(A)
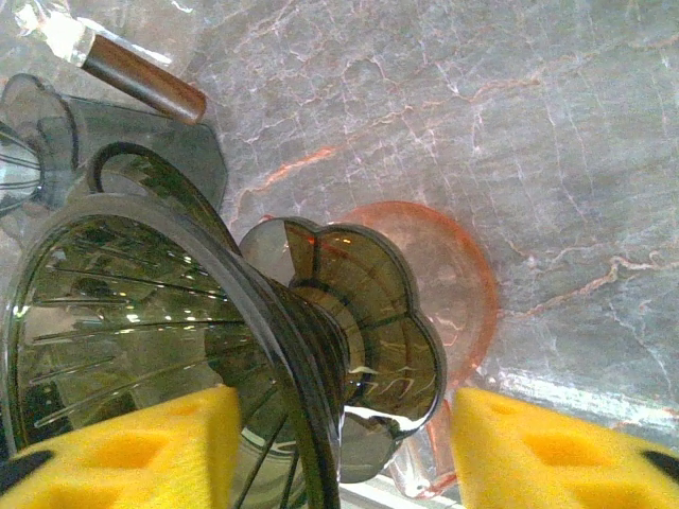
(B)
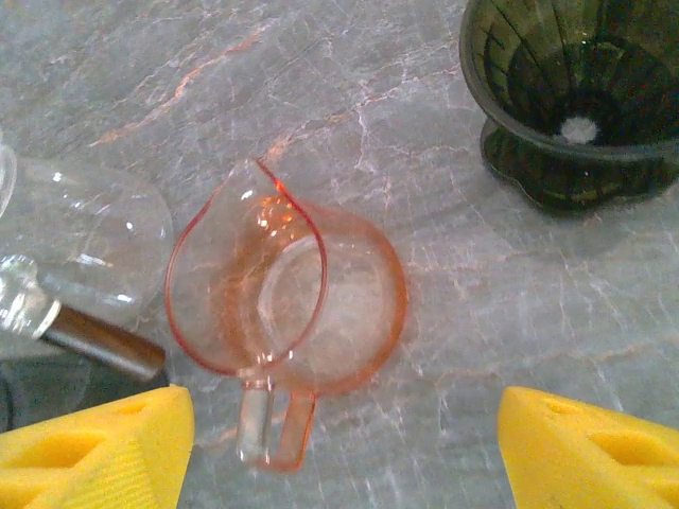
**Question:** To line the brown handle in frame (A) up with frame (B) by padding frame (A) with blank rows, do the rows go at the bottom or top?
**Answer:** top

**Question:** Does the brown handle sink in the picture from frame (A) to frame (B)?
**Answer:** yes

